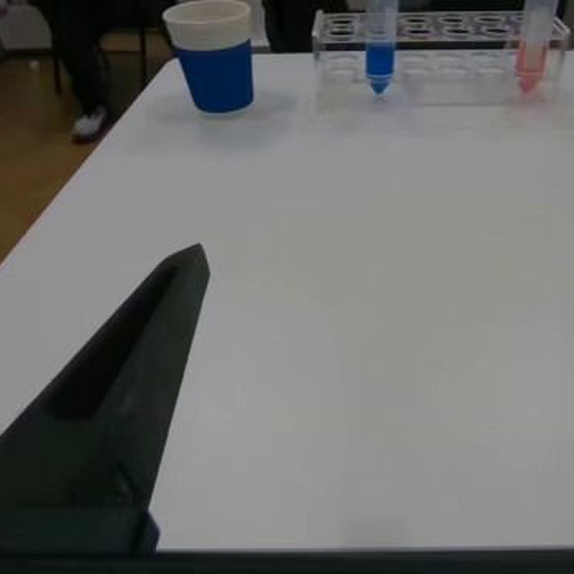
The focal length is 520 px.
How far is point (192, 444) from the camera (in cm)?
24.7
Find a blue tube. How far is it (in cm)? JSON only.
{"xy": [378, 50], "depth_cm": 47.9}
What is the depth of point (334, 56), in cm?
58.7
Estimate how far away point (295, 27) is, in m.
1.213
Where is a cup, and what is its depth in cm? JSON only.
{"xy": [208, 24], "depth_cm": 43.3}
